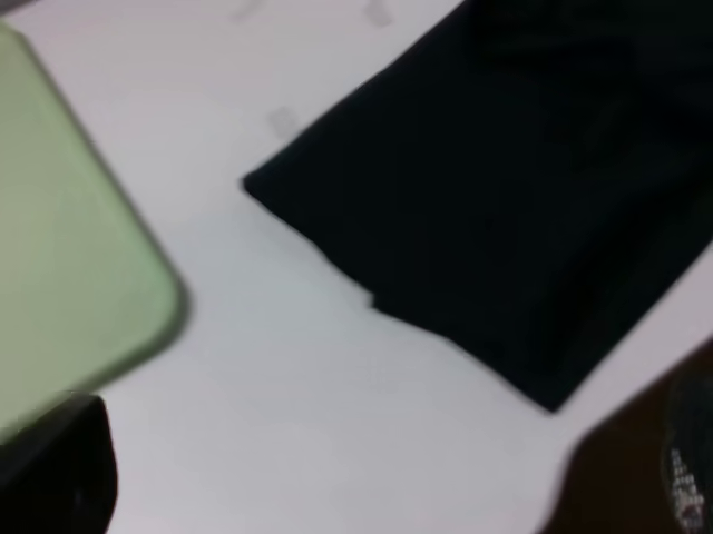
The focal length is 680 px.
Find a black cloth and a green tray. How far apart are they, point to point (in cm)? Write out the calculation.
Black cloth: pixel (510, 186), depth ~ 42.4 cm
Green tray: pixel (93, 300), depth ~ 41.1 cm
Offset across the image ~ 26.4 cm
Depth offset = 42.4 - 41.1 = 1.3 cm
Distance = sqrt(offset across the image**2 + depth offset**2) = sqrt(26.4**2 + 1.3**2) = 26.4 cm
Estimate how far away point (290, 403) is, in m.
0.374
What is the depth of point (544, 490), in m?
0.345
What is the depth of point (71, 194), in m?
0.453
